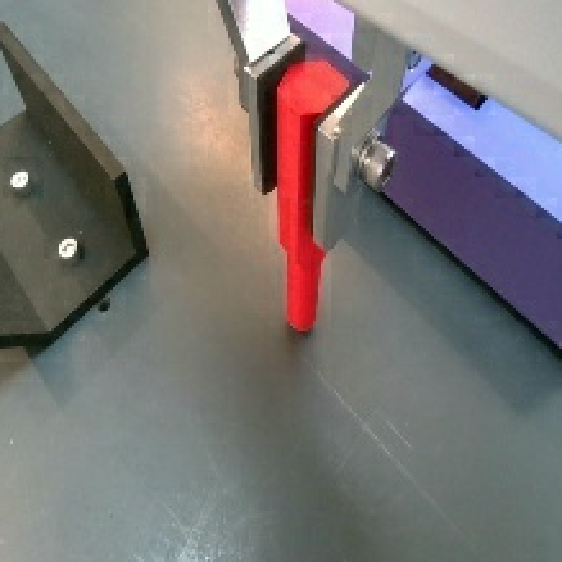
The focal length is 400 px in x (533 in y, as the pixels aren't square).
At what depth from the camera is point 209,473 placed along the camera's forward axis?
174mm

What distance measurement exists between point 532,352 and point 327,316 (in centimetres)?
10.7

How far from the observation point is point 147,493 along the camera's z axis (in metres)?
0.169

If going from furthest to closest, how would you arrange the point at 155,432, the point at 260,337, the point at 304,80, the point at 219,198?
1. the point at 219,198
2. the point at 260,337
3. the point at 155,432
4. the point at 304,80

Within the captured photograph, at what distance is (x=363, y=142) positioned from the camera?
112 mm

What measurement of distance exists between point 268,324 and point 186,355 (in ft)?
0.139

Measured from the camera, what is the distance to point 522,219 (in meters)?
0.184

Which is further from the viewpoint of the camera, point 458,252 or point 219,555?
point 458,252

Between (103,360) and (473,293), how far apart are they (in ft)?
0.638

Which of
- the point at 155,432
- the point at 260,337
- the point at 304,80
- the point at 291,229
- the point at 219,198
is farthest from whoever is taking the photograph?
the point at 219,198

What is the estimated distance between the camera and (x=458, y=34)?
0.066m

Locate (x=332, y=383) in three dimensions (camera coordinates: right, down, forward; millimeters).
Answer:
(25, 37, 194)

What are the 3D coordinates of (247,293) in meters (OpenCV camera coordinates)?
(-0.018, 0.005, 0.212)

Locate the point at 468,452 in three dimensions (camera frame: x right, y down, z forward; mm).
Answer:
(86, 59, 183)

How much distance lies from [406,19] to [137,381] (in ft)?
0.542

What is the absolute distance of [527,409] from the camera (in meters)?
0.192

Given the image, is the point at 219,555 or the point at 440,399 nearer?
the point at 219,555

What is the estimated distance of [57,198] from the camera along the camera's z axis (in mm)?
225

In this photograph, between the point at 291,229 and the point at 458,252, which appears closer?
the point at 291,229

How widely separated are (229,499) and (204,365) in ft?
0.159

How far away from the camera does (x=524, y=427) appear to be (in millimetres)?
189

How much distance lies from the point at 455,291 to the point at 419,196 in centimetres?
4.4

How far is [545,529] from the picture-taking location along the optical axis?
17.0 centimetres
